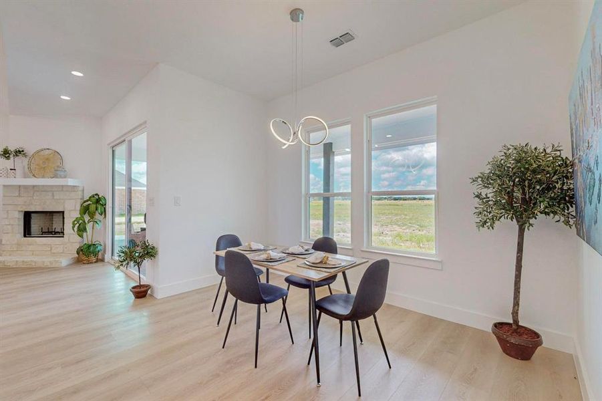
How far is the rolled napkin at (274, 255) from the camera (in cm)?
232.6
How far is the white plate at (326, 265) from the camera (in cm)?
207.2
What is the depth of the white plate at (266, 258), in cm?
228.9
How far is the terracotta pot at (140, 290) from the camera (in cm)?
330.7
